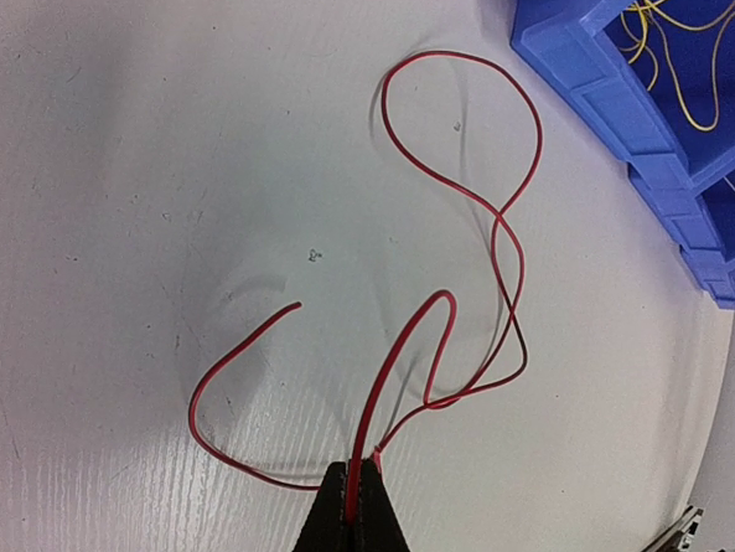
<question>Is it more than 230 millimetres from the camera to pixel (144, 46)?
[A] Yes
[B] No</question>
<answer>B</answer>
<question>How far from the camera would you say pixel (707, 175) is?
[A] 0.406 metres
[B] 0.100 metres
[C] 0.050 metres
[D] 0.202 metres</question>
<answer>D</answer>
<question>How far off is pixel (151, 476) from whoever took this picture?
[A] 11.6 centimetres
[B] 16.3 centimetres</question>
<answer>A</answer>
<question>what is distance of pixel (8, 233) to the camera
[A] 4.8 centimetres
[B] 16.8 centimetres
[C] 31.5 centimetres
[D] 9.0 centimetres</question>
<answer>D</answer>
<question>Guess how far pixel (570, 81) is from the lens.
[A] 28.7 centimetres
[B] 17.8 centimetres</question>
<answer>B</answer>
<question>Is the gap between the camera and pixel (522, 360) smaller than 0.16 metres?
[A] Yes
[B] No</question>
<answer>B</answer>
